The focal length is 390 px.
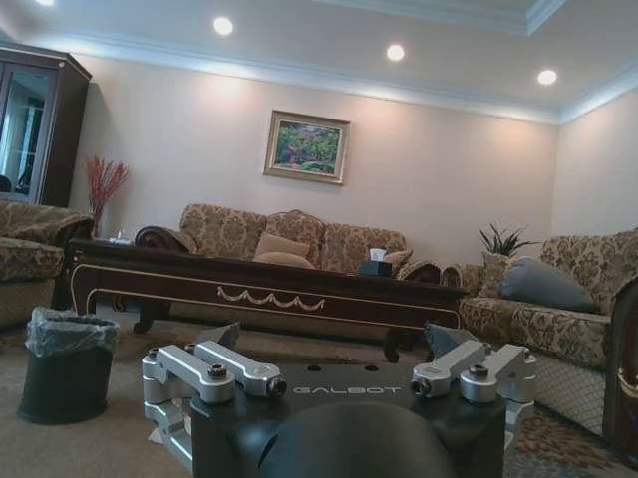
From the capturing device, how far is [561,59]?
10.899 feet

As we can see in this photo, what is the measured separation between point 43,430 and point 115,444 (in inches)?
8.07

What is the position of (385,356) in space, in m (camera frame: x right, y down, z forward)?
(0.467, 0.756, 2.569)

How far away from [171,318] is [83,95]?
2478 millimetres

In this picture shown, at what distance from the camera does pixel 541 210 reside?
403.6cm

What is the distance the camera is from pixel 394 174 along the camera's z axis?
3962 mm

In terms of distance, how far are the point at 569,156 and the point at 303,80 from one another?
2.82 m

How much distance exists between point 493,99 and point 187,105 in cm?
317.0

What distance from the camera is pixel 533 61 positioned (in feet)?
11.16

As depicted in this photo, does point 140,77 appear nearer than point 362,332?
No

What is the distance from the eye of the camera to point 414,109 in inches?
158.71

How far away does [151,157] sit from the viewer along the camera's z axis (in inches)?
150.13

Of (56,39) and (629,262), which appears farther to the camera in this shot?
(56,39)

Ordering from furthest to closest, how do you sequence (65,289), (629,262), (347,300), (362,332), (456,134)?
1. (456,134)
2. (362,332)
3. (65,289)
4. (629,262)
5. (347,300)

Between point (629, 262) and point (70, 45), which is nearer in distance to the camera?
point (629, 262)

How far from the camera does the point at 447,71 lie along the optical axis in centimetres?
373.4

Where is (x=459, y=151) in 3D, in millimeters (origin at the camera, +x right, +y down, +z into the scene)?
(1499, -934, 4028)

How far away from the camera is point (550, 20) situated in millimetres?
2867

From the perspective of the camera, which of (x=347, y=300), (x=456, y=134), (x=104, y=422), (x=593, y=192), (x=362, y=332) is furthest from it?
(x=456, y=134)

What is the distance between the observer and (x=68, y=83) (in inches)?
137.14

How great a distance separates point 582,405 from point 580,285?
0.88m

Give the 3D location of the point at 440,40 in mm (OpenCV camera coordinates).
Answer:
(1064, -1709, 3274)

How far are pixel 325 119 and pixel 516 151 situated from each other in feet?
6.71
